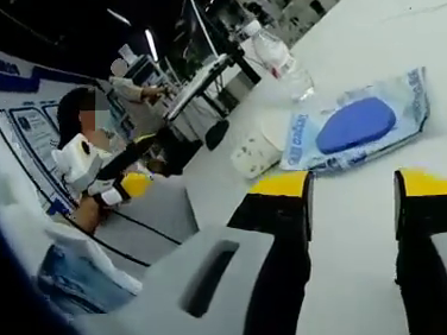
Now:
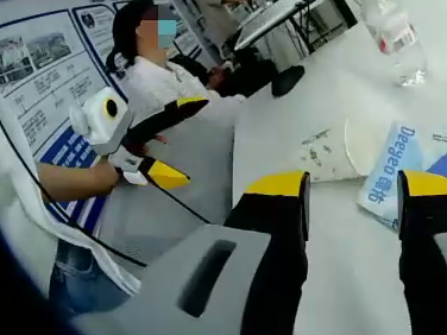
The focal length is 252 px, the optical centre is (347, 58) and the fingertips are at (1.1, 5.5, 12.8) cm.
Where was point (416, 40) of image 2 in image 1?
[298, 62]
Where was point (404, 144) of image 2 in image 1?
[303, 124]
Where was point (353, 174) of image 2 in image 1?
[275, 150]
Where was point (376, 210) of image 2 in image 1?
[296, 168]
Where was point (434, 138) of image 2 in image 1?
[322, 113]
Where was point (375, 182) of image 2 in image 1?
[289, 151]
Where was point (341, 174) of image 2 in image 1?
[267, 153]
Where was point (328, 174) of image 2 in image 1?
[258, 157]
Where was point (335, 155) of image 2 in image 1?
[258, 140]
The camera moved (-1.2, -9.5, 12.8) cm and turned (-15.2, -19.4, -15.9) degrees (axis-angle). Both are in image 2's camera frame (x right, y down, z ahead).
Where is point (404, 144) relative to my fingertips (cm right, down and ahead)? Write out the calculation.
In image 1: (303, 124)
Lens distortion: small
Without the rotation = (303, 124) rotated by (15.2, 19.4, 15.9) degrees = (382, 53)
Shift in y = 53 - 144 = -91 px
Pixels from centre = 53 - 58 = -5 px
Depth = (focal length × move down - pixels from centre × move ahead) / shift = (252 × (-9.5) - (-5) × 12.8) / (-91) = (-2394 - (-64)) / (-91) = -2330 / (-91) = 25.6 cm
Right of the camera ≈ 6.1 cm
Down from the camera ≈ 9.3 cm
From the fingertips = (right, down, depth) - fingertips = (6.1, 9.3, 25.6) - (1.1, 5.5, 12.8) = (5.0, 3.8, 12.8) cm
Between the fingers? no
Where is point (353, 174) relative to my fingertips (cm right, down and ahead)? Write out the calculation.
In image 1: (275, 150)
Lens distortion: noticeable, but triangulation still works here
Without the rotation = (275, 150) rotated by (15.2, 19.4, 15.9) degrees = (352, 68)
Shift in y = 68 - 174 = -106 px
Pixels from centre = 68 - 58 = 10 px
Depth = (focal length × move down - pixels from centre × move ahead) / shift = (252 × (-9.5) - 10 × 12.8) / (-106) = (-2394 - 128) / (-106) = -2522 / (-106) = 23.8 cm
Right of the camera ≈ 0.6 cm
Down from the camera ≈ 11.8 cm
From the fingertips = (right, down, depth) - fingertips = (0.6, 11.8, 23.8) - (1.1, 5.5, 12.8) = (-0.5, 6.3, 11.0) cm
Between the fingers? no
